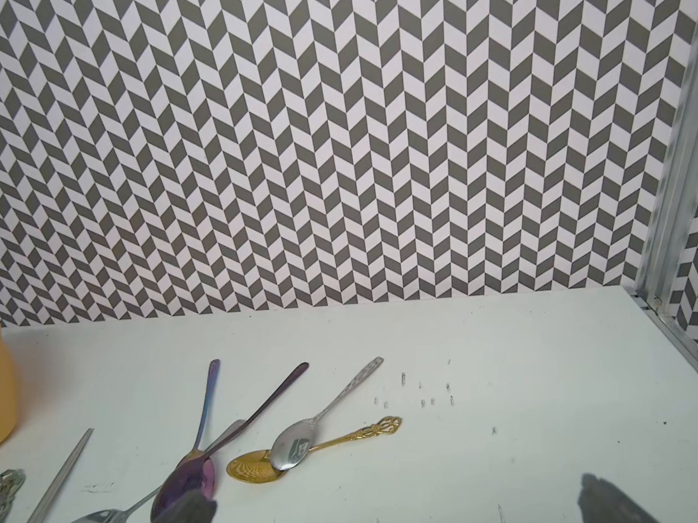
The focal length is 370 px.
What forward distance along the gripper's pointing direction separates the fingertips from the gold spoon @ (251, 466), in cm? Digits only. 18.0
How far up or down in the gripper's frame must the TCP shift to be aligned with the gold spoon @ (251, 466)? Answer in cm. 21.0 down
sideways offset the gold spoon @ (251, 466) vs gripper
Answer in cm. 11.4 to the left
